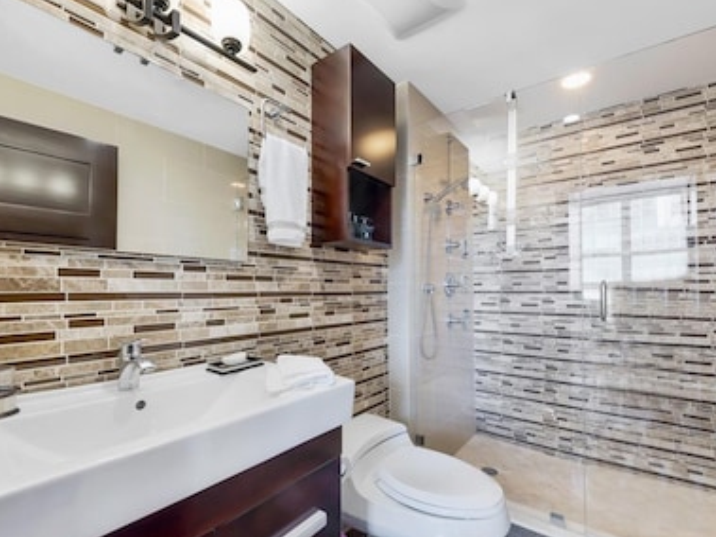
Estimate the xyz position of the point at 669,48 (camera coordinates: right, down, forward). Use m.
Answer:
(1.41, -0.99, 1.83)

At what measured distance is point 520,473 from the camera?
2.10m

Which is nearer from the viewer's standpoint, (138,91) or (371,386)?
(138,91)

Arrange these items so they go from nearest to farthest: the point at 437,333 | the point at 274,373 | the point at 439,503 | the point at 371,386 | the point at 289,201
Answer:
1. the point at 274,373
2. the point at 439,503
3. the point at 289,201
4. the point at 371,386
5. the point at 437,333

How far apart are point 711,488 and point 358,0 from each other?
112 inches

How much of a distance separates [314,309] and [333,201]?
457 millimetres

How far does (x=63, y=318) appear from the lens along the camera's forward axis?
36.1 inches

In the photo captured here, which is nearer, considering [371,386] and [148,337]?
[148,337]

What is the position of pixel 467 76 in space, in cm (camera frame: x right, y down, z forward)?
(56, -98, 207)

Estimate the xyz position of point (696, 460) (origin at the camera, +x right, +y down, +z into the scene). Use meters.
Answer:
(1.76, 1.01, 1.99)

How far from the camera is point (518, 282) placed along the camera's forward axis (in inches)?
99.9

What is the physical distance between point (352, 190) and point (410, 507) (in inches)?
48.0

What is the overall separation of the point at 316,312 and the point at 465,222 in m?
1.38

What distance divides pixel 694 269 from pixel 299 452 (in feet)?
7.50

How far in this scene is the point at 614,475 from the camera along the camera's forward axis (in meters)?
2.09

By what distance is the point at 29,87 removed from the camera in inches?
36.1

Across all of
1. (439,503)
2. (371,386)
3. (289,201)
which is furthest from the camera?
(371,386)

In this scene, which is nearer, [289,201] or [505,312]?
[289,201]

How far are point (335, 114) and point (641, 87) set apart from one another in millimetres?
1696

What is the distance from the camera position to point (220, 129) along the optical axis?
4.25 feet

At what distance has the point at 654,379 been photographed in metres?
2.12

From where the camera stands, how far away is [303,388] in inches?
37.2

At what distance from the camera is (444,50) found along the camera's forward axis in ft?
6.07
